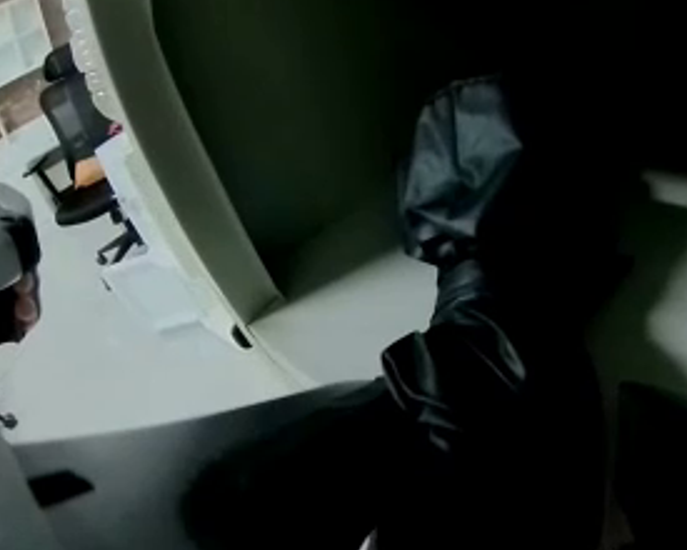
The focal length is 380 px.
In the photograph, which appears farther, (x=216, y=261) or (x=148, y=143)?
(x=216, y=261)

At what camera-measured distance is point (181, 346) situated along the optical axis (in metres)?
1.735

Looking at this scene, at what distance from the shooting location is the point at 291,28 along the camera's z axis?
18.6cm

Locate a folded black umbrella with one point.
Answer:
(468, 358)

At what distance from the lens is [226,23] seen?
167mm

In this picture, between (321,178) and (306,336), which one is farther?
(321,178)

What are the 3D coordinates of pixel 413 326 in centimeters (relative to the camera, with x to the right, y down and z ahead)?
(3.2, 2.5, 18.0)

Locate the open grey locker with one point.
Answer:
(171, 63)

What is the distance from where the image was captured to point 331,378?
17.4cm

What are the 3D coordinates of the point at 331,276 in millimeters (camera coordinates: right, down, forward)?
(-7, 1, 222)

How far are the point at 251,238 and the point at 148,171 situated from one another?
8.0cm

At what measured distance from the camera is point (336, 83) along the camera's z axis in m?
0.217

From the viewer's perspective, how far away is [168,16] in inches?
5.96

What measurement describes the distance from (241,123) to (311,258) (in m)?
0.087

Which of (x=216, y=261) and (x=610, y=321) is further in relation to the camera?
(x=216, y=261)

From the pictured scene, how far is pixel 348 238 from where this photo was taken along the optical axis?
0.244 m

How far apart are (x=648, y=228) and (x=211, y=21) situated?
261 millimetres

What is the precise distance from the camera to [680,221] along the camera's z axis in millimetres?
163

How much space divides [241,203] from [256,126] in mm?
42
